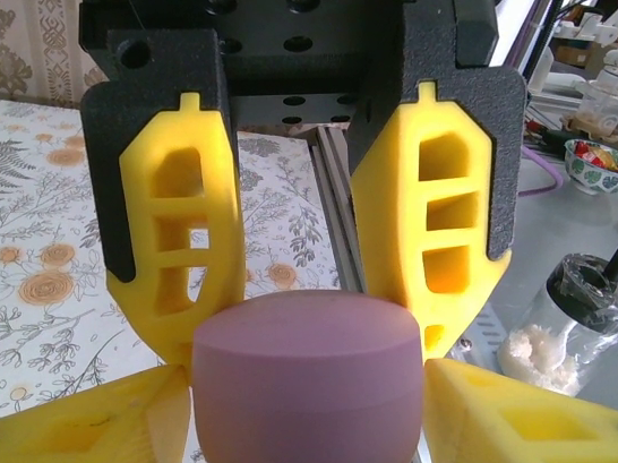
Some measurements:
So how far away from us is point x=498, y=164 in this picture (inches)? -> About 3.5 inches
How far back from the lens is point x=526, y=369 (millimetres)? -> About 355 millimetres
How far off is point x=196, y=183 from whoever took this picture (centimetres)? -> About 9.5 centimetres
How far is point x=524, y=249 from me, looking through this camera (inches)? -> About 21.7 inches
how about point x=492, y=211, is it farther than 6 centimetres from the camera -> Yep
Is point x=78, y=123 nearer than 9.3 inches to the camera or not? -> Nope
